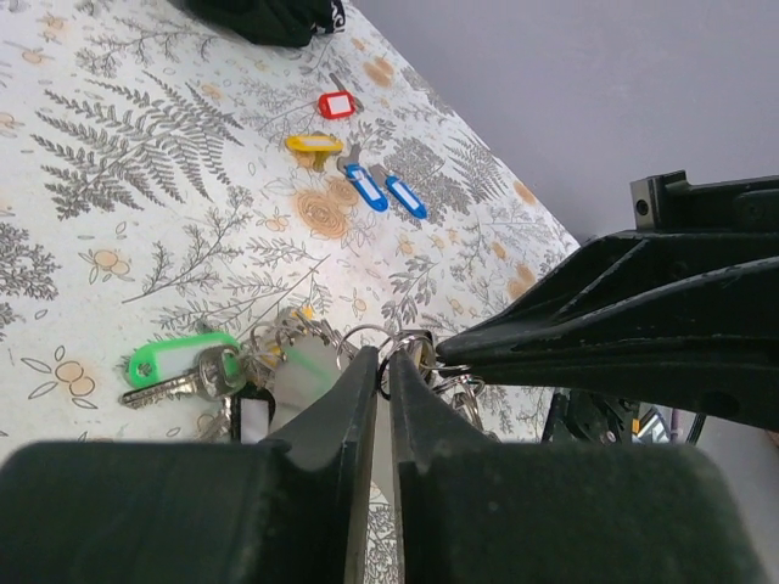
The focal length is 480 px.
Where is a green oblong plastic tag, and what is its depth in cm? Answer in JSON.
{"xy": [161, 361], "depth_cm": 20.7}
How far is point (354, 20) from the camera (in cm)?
59.2
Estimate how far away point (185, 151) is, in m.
0.293
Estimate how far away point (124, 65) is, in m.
0.302
